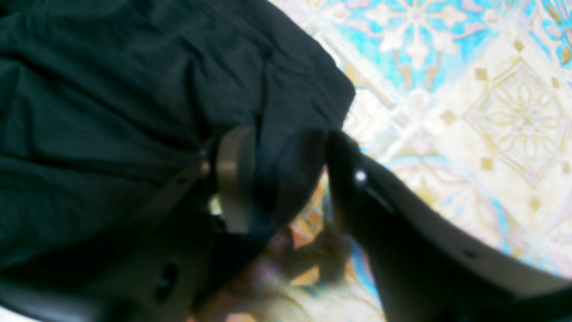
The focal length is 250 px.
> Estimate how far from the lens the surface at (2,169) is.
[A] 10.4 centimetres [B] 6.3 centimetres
[A] 10.4 centimetres
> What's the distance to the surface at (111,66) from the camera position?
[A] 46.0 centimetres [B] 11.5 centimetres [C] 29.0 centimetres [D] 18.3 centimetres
[B] 11.5 centimetres
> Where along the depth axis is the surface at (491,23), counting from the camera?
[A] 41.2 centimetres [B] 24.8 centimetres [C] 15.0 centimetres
[C] 15.0 centimetres
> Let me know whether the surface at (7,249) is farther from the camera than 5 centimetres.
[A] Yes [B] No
[A] Yes
